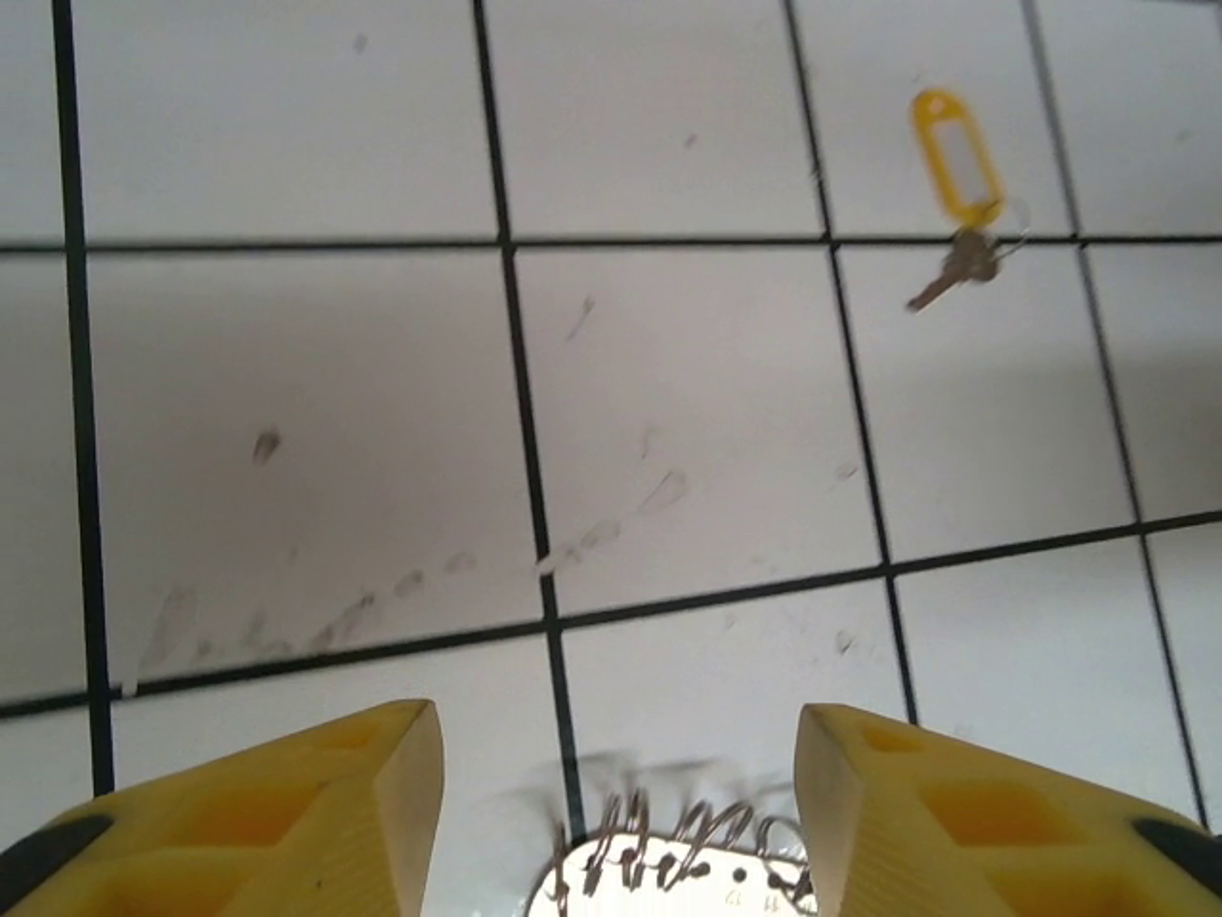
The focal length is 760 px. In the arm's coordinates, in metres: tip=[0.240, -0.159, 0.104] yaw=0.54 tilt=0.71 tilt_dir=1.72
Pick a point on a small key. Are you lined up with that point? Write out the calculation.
Small key: at (974, 262)
Where the gripper would land if lowered vertically: (494, 672)
Offset right in the image ≈ 0.151 m
Offset up in the image ≈ 0.125 m
Image right, in the arm's axes = (cos(yaw), sin(yaw)) = (cos(0.54), sin(0.54)) = (0.858, 0.514)
Image up, in the arm's axes = (-sin(yaw), cos(yaw)) = (-0.514, 0.858)
Move = offset right * image right + offset up * image up = 0.151 * (0.858, 0.514) + 0.125 * (-0.514, 0.858) = (0.065, 0.185) m
Goal = tip + move = (0.240, -0.159) + (0.065, 0.185) = (0.305, 0.026) m
Length of the move = sqrt(0.065^2 + 0.185^2) = 0.196 m
Lined up (within 0.02 m)? 0.196 >= 0.02, so no
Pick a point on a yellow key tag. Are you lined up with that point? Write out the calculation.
Yellow key tag: at (969, 190)
Where the gripper would land if lowered vertically: (494, 672)
Offset right in the image ≈ 0.151 m
Offset up in the image ≈ 0.150 m
Image right, in the arm's axes = (cos(yaw), sin(yaw)) = (cos(0.54), sin(0.54)) = (0.858, 0.514)
Image up, in the arm's axes = (-sin(yaw), cos(yaw)) = (-0.514, 0.858)
Move = offset right * image right + offset up * image up = 0.151 * (0.858, 0.514) + 0.150 * (-0.514, 0.858) = (0.052, 0.206) m
Goal = tip + move = (0.240, -0.159) + (0.052, 0.206) = (0.292, 0.047) m
Length of the move = sqrt(0.052^2 + 0.206^2) = 0.212 m
Lined up (within 0.02 m)? 0.212 >= 0.02, so no
